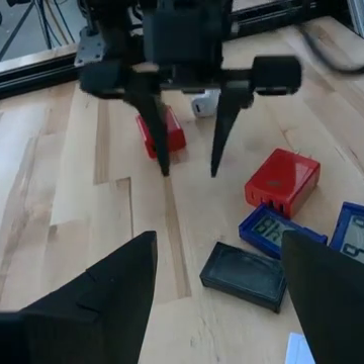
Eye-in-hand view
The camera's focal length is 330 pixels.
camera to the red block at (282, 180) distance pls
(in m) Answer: 0.284 m.
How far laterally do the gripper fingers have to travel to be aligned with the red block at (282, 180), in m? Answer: 0.068 m to the right.
